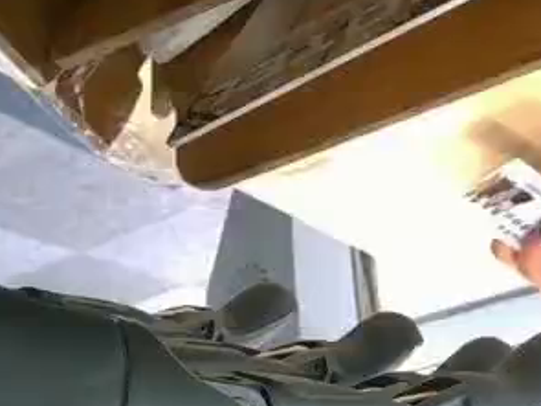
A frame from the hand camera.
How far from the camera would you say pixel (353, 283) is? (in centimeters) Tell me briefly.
I'd estimate 154.3 cm.
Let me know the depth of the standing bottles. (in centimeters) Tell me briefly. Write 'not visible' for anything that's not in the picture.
not visible
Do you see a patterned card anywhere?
yes
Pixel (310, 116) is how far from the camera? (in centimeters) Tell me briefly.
It's 16.7 cm away.
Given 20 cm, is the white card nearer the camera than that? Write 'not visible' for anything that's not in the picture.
no
